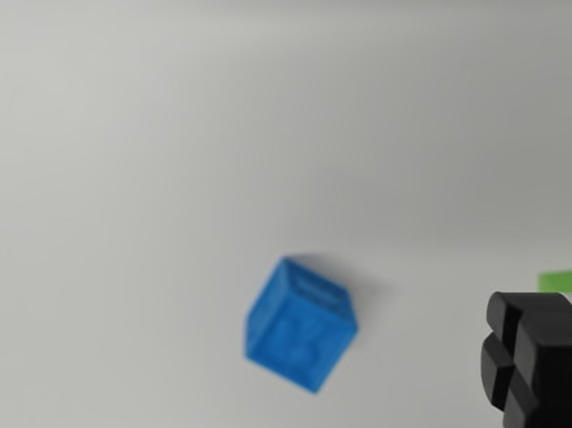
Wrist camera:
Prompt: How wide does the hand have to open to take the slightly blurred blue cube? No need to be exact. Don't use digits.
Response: seven centimetres

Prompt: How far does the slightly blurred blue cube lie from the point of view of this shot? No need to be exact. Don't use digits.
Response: forty-two centimetres

